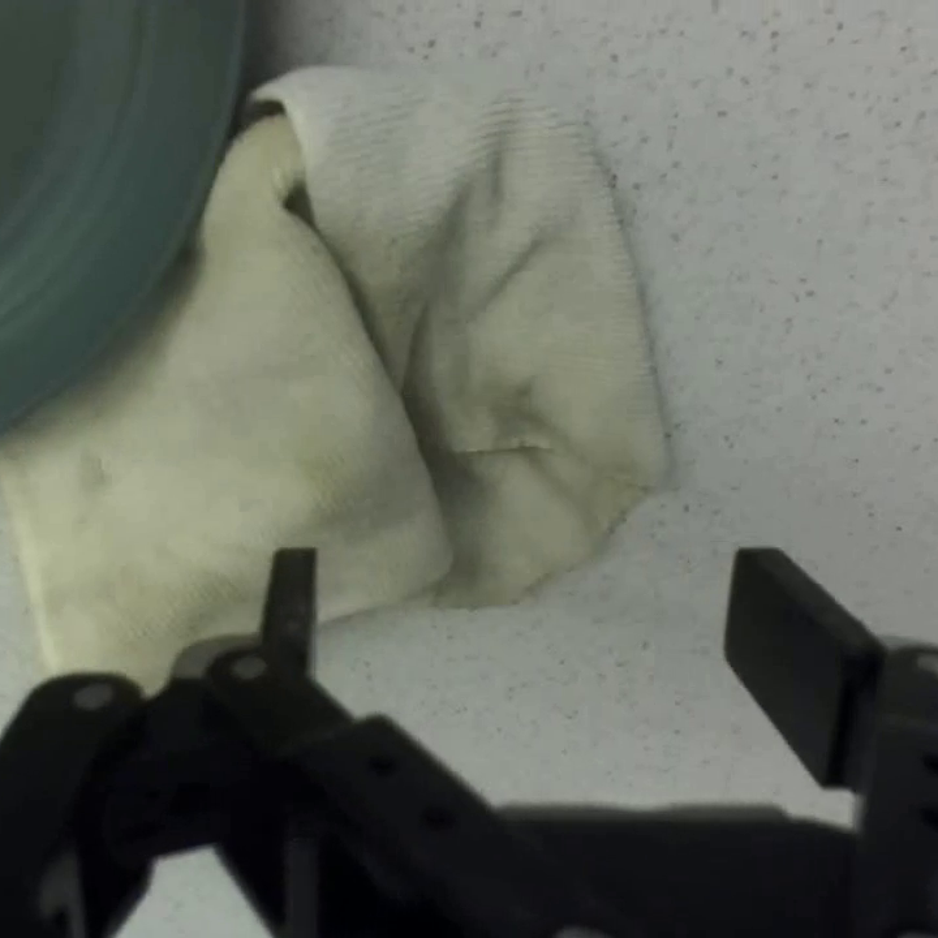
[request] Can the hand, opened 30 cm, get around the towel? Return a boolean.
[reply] true
